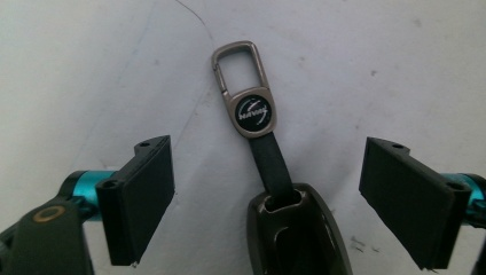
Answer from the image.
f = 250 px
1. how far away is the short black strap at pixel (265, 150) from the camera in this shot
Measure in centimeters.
About 10.6cm.
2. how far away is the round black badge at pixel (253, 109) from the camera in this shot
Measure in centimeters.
About 10.6cm.
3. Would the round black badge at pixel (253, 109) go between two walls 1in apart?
Yes.
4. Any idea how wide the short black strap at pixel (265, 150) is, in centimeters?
About 1.1cm.
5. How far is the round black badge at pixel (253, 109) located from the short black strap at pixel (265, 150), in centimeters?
About 1.8cm.
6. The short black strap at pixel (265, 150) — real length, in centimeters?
About 2.9cm.
